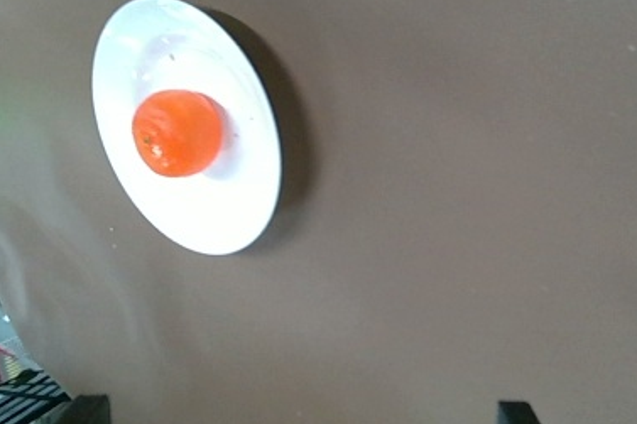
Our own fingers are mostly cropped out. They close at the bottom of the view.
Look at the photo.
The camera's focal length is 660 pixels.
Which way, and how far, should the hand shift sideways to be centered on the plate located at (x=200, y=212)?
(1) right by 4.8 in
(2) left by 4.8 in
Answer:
(2)
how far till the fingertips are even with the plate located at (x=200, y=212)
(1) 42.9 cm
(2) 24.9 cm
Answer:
(1)
